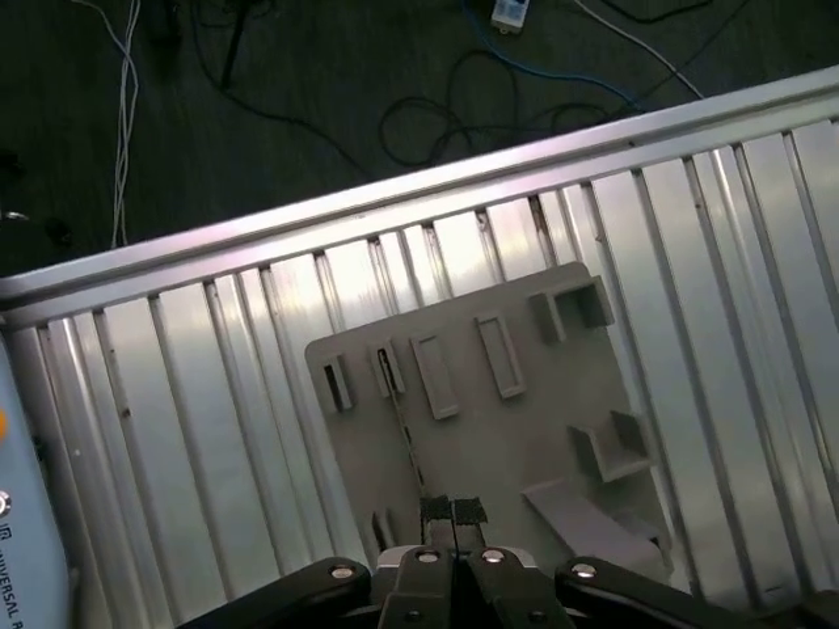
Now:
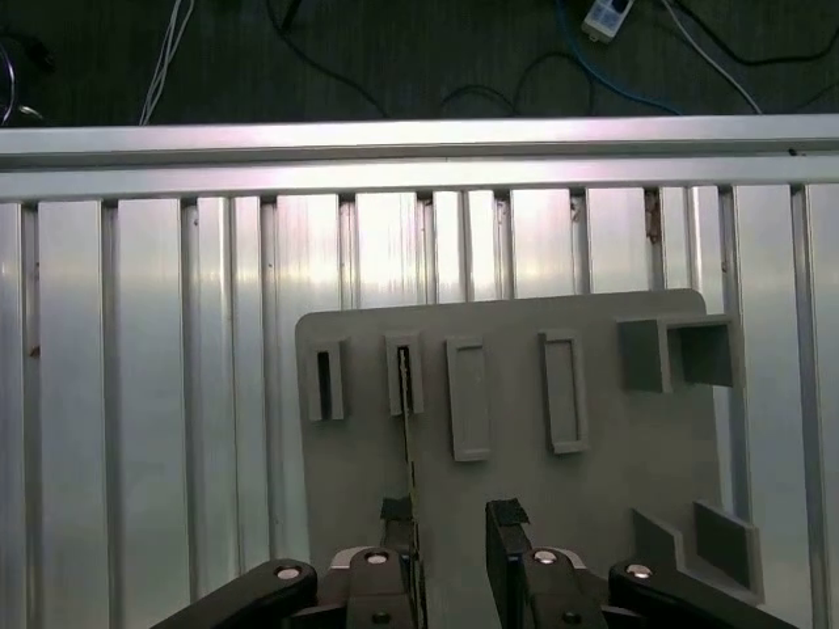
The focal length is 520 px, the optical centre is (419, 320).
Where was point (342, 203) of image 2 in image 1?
[316, 257]
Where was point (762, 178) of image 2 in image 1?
[609, 171]
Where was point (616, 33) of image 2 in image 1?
[523, 22]
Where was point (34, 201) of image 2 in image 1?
[100, 307]
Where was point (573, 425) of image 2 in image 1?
[511, 375]
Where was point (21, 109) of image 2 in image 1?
[8, 215]
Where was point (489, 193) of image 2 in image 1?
[418, 226]
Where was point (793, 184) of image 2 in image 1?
[633, 169]
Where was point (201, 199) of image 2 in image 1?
[217, 279]
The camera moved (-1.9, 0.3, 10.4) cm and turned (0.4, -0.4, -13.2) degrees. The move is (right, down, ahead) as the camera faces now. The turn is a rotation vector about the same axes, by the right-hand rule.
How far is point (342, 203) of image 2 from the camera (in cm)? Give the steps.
Match in image 1: (316, 257)
Lens distortion: small
Corrected for the turn = (316, 257) rotated by (-0.4, 0.4, 13.2) degrees = (336, 239)
Parallax in y = 239 - 203 = 36 px
Pixels from centre = 239 - 320 = -81 px
Depth = (focal length × move down - pixels from centre × move ahead) / parallax = (520 × 0.3 - (-81) × 10.4) / 36 = (156 - (-842.4)) / 36 = 998.4 / 36 = 27.7 cm
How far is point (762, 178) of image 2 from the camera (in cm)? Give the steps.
Match in image 1: (609, 171)
Lens distortion: small
Corrected for the turn = (609, 171) rotated by (-0.4, 0.4, 13.2) degrees = (641, 222)
Parallax in x = 641 - 762 = -121 px
Pixels from centre = 641 - 419 = 222 px
Depth = (focal length × move right - pixels from centre × move ahead) / parallax = (520 × (-1.9) - 222 × 10.4) / (-121) = (-988 - 2308.8) / (-121) = -3296.8 / (-121) = 27.2 cm
